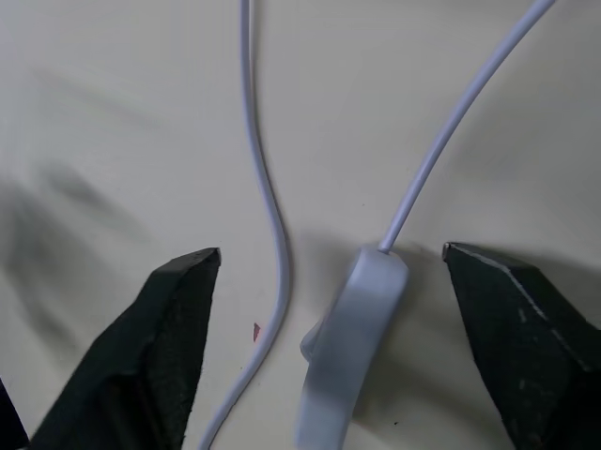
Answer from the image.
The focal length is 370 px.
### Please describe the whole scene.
A pale, elongated plastic piece with a thin cable emerging from its top end lies on a light surface, and another length of cable curves to its left. Two dark gripper fingers reach in from the lower left and lower right. Soft shadows fall across the surface, and a tiny red mark is visible near the cable on the left.

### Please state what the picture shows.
The picture shows a pale cable and a small elongated plastic piece on a light surface between two dark gripper fingers.

### Seen from the camera, which is farther off, the spot at column 106, row 274 or the spot at column 350, row 367? Tell me briefly.
Looks like the spot at column 106, row 274.

### Find the distance between the spot at column 489, row 249 and the camera. No need to be exact. Tell me briefly.
About 10 cm.

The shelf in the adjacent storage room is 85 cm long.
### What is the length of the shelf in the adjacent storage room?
The shelf in the adjacent storage room is 85 cm long.

### I'd like the distance from the camera to the spot at pixel column 347, row 347. No need to be exact. Tell me briefly.
Around 10 cm.

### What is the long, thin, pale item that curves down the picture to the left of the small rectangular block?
A thin, pale cable.

### Determine whether the spot at column 201, row 330 is positioned at a distance of less than 10 cm from the camera. Reply YES or NO.
YES

